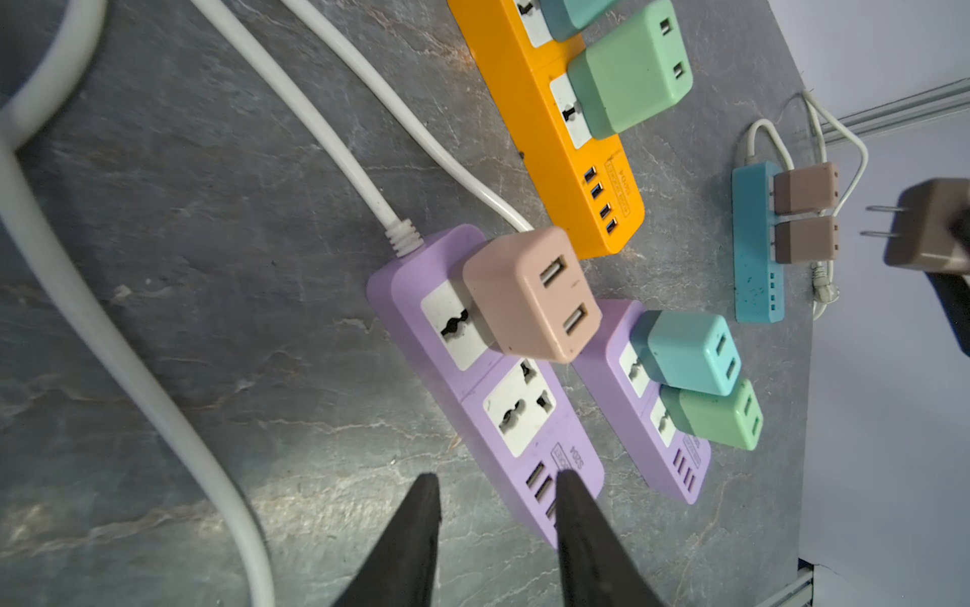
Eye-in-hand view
If this image were shown on a transparent display and viewed from its front, is the purple strip located at (473, 381) to the right or left of the blue strip located at (758, 242)?
1) right
2) left
2
Going left to right through the image, is the orange strip located at (529, 132) the first of the blue strip located at (758, 242) and the orange strip located at (529, 132) you would count?
1) yes
2) no
1
Leaving out the nearer of the blue strip located at (758, 242) and the purple strip located at (473, 381) to the camera, is the purple strip located at (473, 381) the one left?
1) no
2) yes
1
If they were matching objects, which would take up fewer pixels in this wrist-camera shot, the blue strip located at (758, 242) or the purple strip located at (473, 381)?
1) the purple strip
2) the blue strip
2
